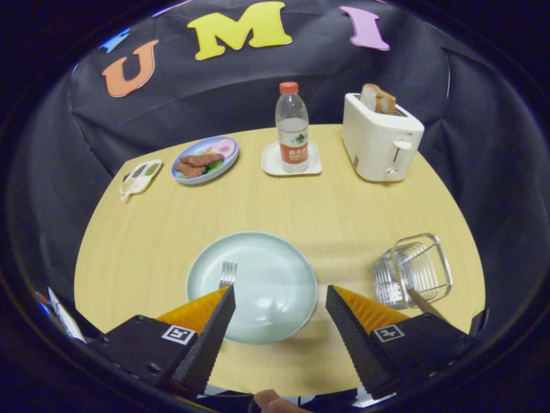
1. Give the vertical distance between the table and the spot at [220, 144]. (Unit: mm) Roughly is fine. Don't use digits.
twenty-five millimetres
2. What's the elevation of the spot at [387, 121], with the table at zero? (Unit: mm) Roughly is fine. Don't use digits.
one hundred seventy millimetres
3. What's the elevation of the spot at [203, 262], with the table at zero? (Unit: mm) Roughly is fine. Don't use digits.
eighteen millimetres
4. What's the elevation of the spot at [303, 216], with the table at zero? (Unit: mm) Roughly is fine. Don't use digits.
zero millimetres
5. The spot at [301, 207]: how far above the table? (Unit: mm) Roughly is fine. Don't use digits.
zero millimetres
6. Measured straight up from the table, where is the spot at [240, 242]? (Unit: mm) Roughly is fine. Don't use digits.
sixteen millimetres
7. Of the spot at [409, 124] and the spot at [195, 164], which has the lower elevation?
the spot at [195, 164]
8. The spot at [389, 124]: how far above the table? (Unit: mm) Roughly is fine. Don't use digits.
one hundred sixty-seven millimetres
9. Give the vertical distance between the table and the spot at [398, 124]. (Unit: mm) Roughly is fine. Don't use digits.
one hundred sixty-nine millimetres
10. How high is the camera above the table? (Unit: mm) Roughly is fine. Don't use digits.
two hundred eighty-nine millimetres
